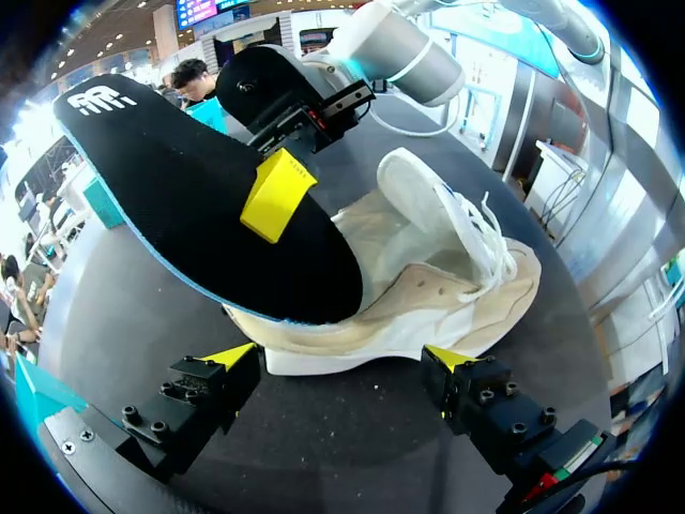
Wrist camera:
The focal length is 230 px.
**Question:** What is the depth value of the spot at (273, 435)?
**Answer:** Measured from the camera, the spot at (273, 435) is 14.4 centimetres away.

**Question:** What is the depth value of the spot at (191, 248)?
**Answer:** Measured from the camera, the spot at (191, 248) is 6.6 centimetres away.

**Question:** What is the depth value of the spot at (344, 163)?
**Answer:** Measured from the camera, the spot at (344, 163) is 38.0 centimetres away.

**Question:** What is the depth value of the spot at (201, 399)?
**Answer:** Measured from the camera, the spot at (201, 399) is 5.2 centimetres away.

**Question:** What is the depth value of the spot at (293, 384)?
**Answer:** Measured from the camera, the spot at (293, 384) is 17.2 centimetres away.

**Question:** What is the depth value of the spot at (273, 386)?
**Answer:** Measured from the camera, the spot at (273, 386) is 17.2 centimetres away.

